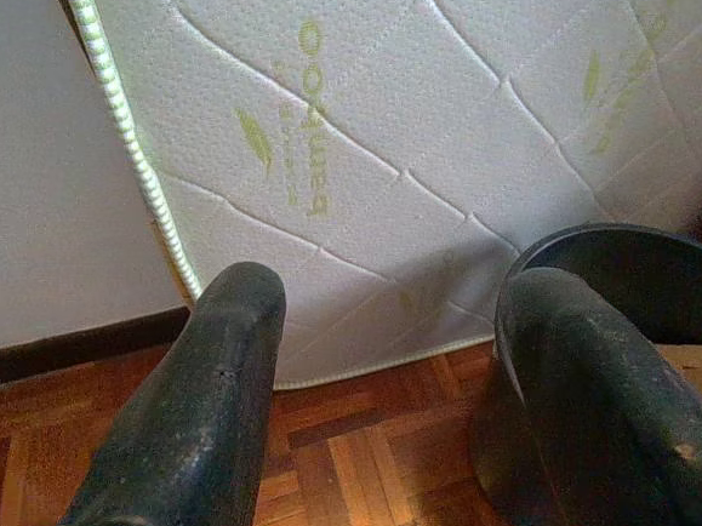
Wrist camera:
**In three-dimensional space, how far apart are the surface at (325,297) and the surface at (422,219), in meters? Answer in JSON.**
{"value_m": 0.138}

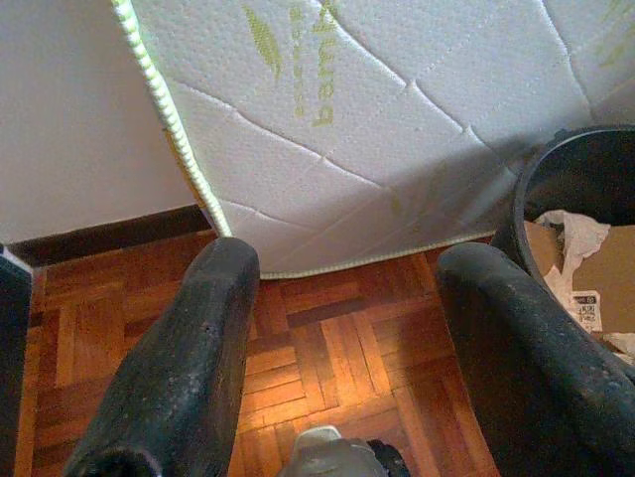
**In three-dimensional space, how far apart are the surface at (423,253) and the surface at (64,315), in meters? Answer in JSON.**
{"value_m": 0.583}

